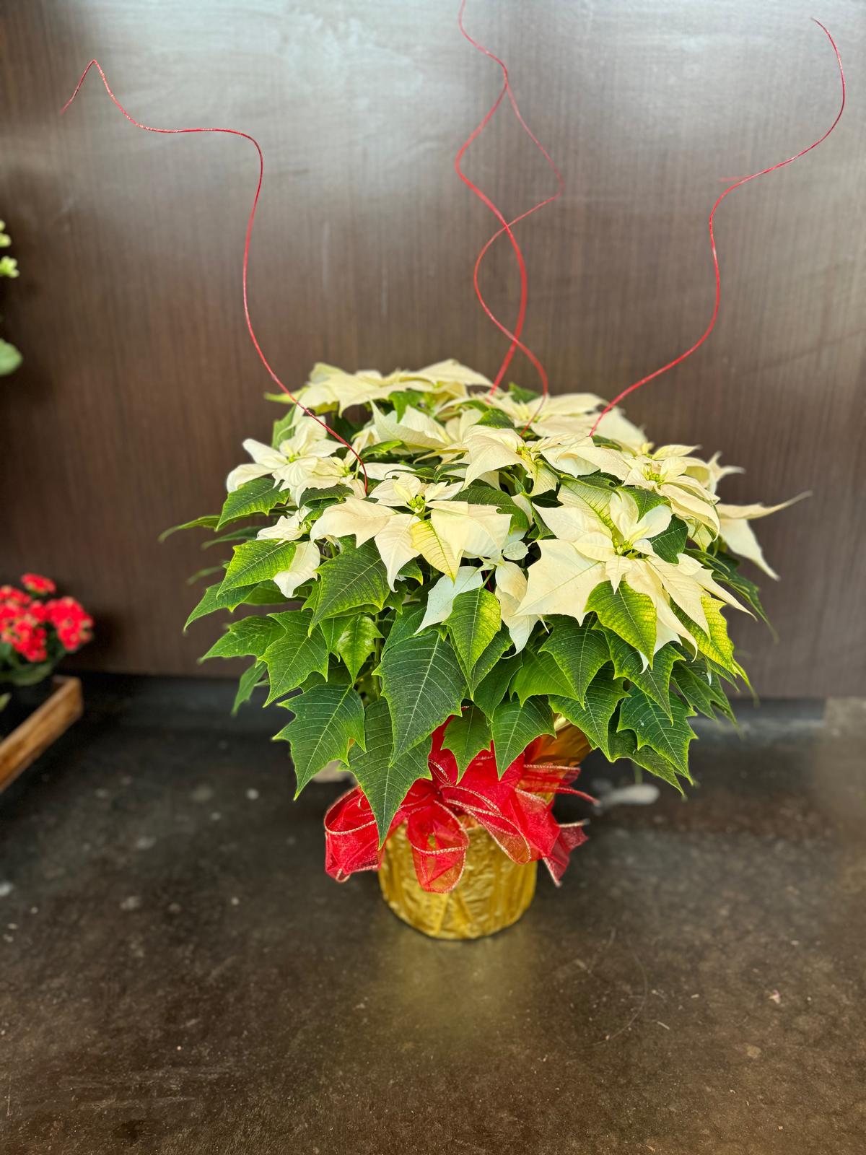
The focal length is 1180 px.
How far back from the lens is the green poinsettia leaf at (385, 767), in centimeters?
Looks like 92.5cm.

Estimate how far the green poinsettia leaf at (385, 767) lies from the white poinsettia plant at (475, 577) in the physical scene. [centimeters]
I'd say 16.8cm.

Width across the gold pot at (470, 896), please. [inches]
Around 5.7in across.

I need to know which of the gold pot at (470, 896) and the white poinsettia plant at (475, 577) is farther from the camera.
The gold pot lies farther out.

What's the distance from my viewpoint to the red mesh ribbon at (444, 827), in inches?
Approximately 39.5in.

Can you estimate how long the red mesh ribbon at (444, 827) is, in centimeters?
I'd put the red mesh ribbon at (444, 827) at 22.5cm.

